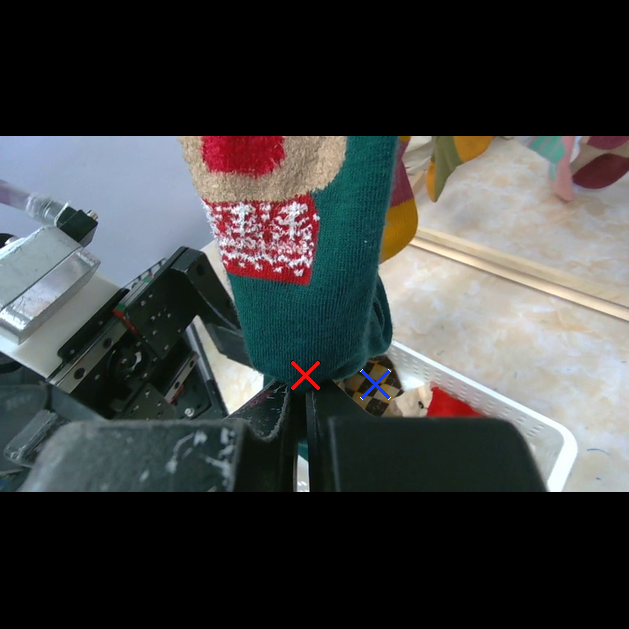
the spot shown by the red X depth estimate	3.9 inches
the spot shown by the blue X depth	17.2 inches
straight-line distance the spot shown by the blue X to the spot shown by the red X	14.0 inches
